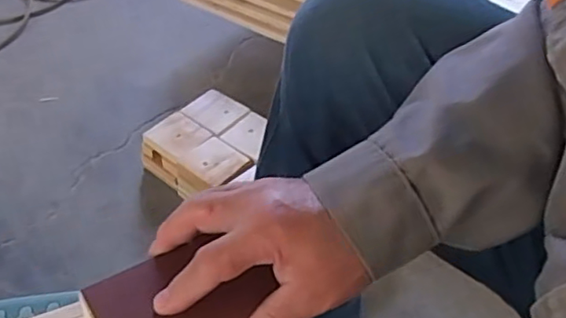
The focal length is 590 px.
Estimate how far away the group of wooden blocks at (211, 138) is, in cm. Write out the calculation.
Edges: (157, 178), (260, 114)
Actual size ≈ 21.6 cm
Apparent size = sqrt((260 - 157)^2 + (178 - 114)^2) = 121 px
Depth = focal length * actual size / apparent size = 590 * 21.6 / 121 = 105.3 cm
